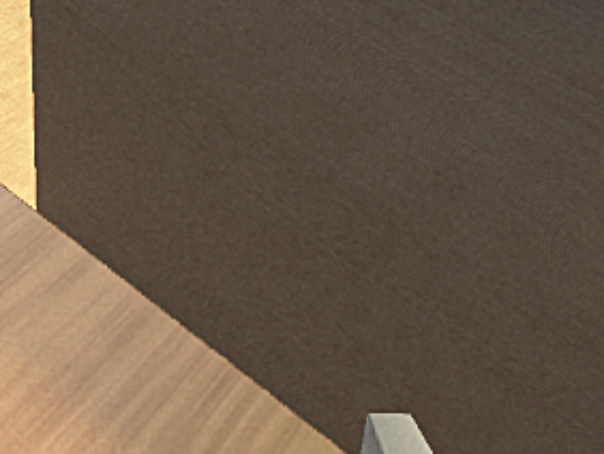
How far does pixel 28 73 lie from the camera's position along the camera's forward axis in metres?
1.23

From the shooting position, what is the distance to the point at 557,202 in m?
0.52

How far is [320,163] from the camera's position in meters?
0.62

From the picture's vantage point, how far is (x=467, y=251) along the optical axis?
23.41 inches

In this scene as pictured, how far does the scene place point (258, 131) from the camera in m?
0.63

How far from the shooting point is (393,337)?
71.7 cm

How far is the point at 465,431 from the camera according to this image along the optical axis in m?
0.75

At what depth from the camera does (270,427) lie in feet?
0.97
